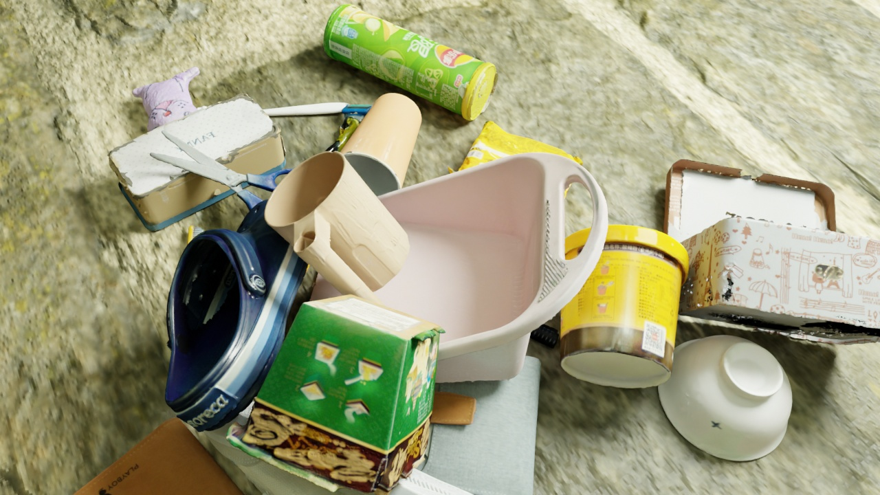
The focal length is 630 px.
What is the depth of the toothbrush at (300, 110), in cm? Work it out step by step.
Edge pixels: (264, 113), (348, 105)
Actual size across the line of sight: about 10.1 cm
Size in the image = sqrt((348 - 264)^2 + (113 - 105)^2) = 84 px
Depth = focal length * actual size / size in the image = 630 * 10.1 / 84 = 75.8 cm
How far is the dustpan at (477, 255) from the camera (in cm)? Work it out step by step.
Edge pixels: (379, 199), (605, 199)
Actual size across the line of sight: about 19.7 cm
Size in the image = 605 - 379 = 226 px
Depth = focal length * actual size / size in the image = 630 * 19.7 / 226 = 54.9 cm
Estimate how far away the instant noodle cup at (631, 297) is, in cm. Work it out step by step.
Edge pixels: (625, 224), (625, 388)
Actual size across the line of sight: about 14.7 cm
Size in the image = 388 - 224 = 164 px
Depth = focal length * actual size / size in the image = 630 * 14.7 / 164 = 56.5 cm
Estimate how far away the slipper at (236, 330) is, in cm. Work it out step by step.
Edge pixels: (265, 201), (190, 425)
Actual size across the line of sight: about 19.6 cm
Size in the image = sqrt((265 - 190)^2 + (425 - 201)^2) = 236 px
Depth = focal length * actual size / size in the image = 630 * 19.6 / 236 = 52.3 cm
